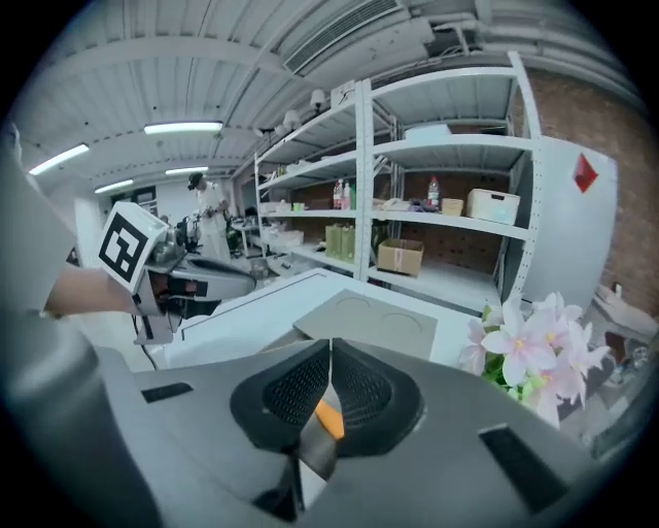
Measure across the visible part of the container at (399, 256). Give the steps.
Real size: about 28.1 cm
Edges: (378, 251), (422, 259)
Size in the image = sqrt((422 - 378)^2 + (259 - 251)^2) = 45 px
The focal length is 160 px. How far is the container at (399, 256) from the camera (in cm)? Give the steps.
Depth = focal length * real size / size in the image = 160 * 28.1 / 45 = 99.9 cm
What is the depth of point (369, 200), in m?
0.988
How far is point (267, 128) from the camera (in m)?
2.482
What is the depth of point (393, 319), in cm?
29.3
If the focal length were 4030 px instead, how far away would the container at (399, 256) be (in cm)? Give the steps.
Depth = focal length * real size / size in the image = 4030 * 28.1 / 45 = 2516.5 cm
